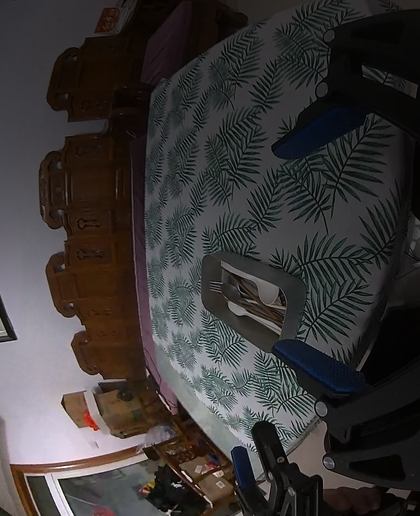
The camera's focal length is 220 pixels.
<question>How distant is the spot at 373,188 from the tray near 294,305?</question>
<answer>The distance is about 19.3 centimetres.</answer>
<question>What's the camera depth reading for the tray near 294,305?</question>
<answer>Close to 29.9 centimetres.</answer>
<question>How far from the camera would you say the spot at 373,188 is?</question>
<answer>20.6 centimetres.</answer>
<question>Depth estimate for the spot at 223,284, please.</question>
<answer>The camera is 42.6 centimetres from the spot at 223,284.</answer>
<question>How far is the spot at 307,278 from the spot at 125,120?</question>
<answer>Around 99.6 centimetres.</answer>
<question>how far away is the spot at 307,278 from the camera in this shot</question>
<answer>31.0 centimetres, roughly.</answer>
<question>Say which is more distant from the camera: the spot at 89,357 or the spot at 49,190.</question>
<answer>It's the spot at 89,357.</answer>
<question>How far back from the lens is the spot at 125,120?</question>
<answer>About 83.1 centimetres.</answer>
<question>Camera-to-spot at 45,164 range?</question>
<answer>I'd say 105.6 centimetres.</answer>
